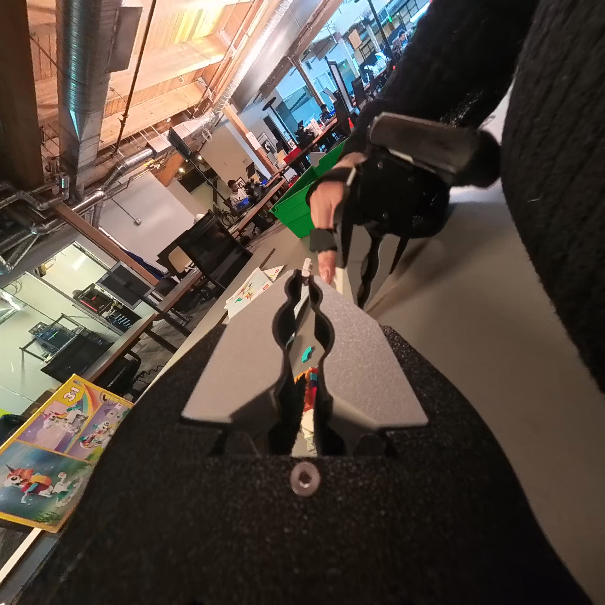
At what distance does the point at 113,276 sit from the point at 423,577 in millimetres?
2354

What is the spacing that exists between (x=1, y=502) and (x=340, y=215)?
1.974 ft

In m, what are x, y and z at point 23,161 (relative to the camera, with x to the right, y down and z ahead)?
(-3.581, -1.806, 3.257)

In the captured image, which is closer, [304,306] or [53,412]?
[304,306]

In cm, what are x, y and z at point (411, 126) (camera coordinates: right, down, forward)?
(8.2, -13.3, 19.2)

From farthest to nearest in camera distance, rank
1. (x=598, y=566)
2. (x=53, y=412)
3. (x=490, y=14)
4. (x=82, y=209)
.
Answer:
(x=82, y=209), (x=53, y=412), (x=490, y=14), (x=598, y=566)

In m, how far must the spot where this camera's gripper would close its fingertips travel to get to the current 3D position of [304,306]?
0.236

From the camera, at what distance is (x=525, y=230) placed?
5.09 inches

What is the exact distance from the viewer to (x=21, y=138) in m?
2.922

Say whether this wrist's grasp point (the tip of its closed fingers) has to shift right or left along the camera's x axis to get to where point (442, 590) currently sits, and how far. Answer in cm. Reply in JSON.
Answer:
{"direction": "right", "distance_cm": 2.1}

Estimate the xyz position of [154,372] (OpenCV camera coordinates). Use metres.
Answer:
(-1.893, 0.893, 3.248)

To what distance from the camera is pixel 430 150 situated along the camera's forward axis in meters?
0.177

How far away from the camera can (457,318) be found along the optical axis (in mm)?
203

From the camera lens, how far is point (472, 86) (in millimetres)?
259

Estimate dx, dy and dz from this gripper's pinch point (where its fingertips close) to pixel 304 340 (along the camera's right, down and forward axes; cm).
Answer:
(0.2, 6.3, 17.1)

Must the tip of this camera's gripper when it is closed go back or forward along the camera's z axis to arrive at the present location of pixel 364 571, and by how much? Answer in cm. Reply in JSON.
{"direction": "back", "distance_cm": 11.3}

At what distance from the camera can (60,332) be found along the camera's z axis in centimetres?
483.1

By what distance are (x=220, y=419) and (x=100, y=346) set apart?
3450mm

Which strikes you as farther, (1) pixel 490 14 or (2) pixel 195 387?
(1) pixel 490 14

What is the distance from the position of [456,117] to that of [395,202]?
0.395ft

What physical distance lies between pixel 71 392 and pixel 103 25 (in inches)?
130.38

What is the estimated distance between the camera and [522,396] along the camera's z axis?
5.60 inches

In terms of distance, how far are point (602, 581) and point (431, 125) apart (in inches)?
9.49

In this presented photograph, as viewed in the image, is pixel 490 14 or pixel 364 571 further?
pixel 490 14

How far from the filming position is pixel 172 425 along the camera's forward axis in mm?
63

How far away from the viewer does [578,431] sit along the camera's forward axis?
12.0cm

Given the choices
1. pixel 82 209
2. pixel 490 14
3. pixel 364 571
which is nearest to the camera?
pixel 364 571
